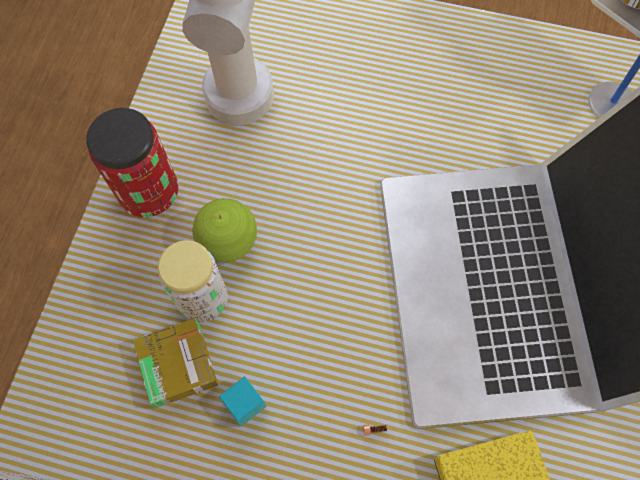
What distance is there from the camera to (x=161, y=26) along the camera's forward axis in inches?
80.56

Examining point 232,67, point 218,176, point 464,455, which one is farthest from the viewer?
point 218,176

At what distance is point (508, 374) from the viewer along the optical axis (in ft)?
2.75

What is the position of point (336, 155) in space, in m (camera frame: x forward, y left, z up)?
(0.965, -0.022, 0.114)

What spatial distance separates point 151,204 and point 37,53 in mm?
1351

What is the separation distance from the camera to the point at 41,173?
1872mm

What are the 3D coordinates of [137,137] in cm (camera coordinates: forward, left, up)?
(81.2, 20.7, 11.6)

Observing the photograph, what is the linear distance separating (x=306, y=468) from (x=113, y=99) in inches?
55.98

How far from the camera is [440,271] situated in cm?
88.7

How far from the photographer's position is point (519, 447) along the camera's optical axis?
784 mm

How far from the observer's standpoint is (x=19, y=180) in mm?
1865

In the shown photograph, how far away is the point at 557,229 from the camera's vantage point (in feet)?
2.97

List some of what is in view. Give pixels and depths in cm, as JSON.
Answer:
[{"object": "laptop", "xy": [522, 281], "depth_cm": 88.0}, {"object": "block", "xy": [243, 401], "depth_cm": 80.5}]

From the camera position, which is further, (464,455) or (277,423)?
(277,423)

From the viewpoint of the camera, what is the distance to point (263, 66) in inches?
38.55

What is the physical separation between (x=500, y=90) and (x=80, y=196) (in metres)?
1.22

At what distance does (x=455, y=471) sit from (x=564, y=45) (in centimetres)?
62.2

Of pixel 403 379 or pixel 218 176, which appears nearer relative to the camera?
pixel 403 379
